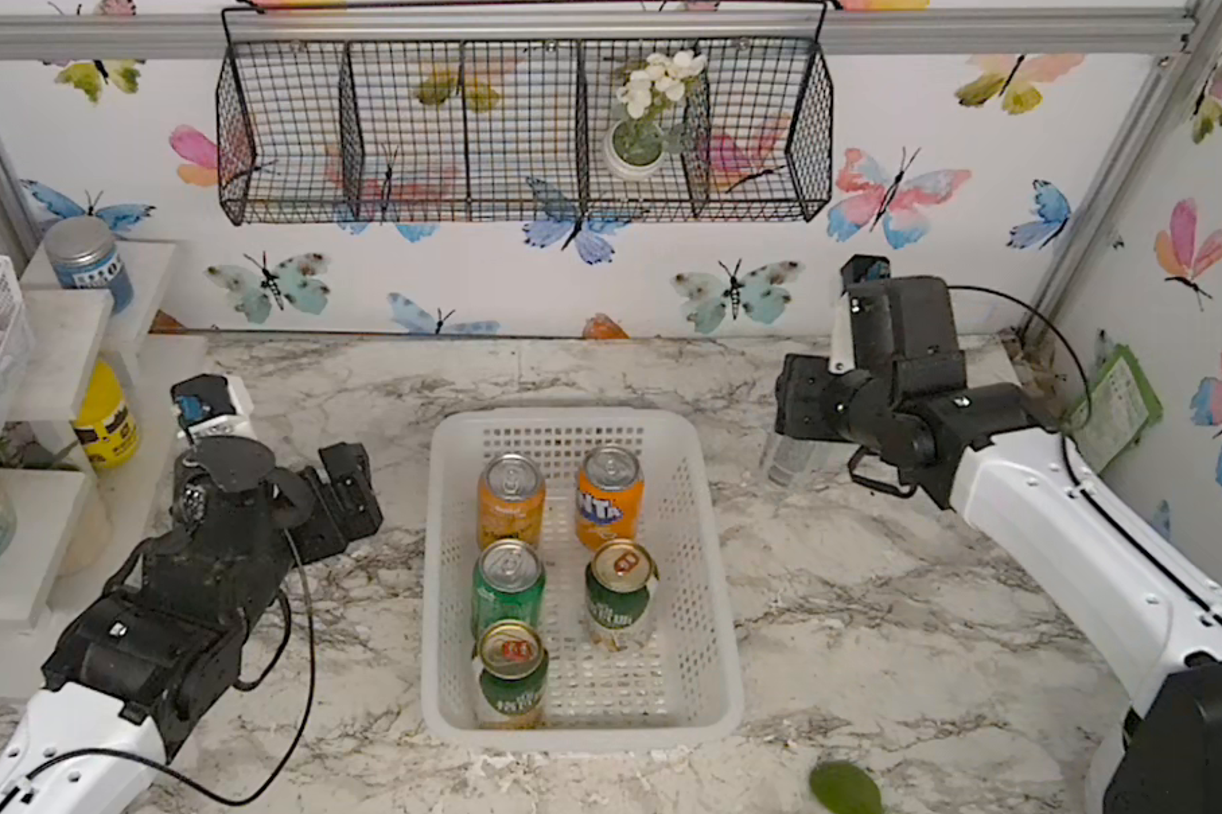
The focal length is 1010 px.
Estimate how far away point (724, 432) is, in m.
1.142
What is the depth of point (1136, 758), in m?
0.484
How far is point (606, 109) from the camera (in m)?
0.900
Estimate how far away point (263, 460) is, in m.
0.586
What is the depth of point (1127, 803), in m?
0.500
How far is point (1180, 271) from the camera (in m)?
1.014
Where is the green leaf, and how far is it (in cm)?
(843, 783), 87.8 cm
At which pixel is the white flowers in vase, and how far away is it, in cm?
(634, 144), 97.4 cm
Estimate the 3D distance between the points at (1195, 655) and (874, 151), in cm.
73.0
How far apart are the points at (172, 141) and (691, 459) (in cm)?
63.3
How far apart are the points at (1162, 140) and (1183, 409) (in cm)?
27.3
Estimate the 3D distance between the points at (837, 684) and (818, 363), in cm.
33.4
